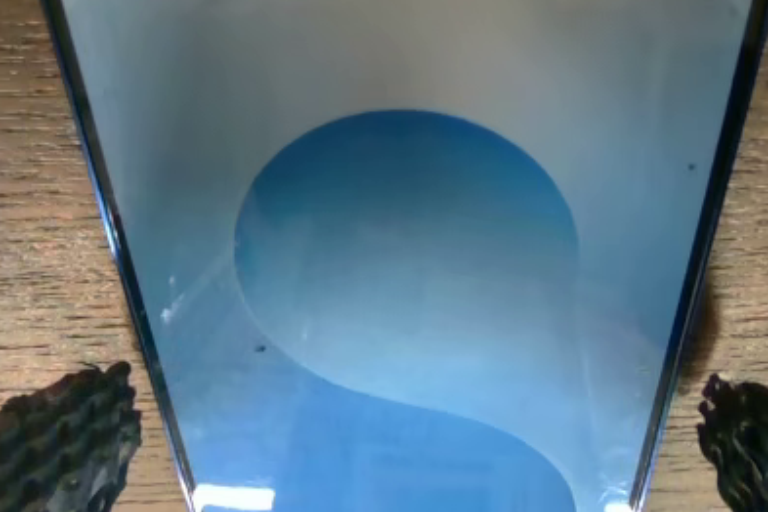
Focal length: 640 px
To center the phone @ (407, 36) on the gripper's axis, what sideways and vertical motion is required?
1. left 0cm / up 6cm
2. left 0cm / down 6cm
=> 1
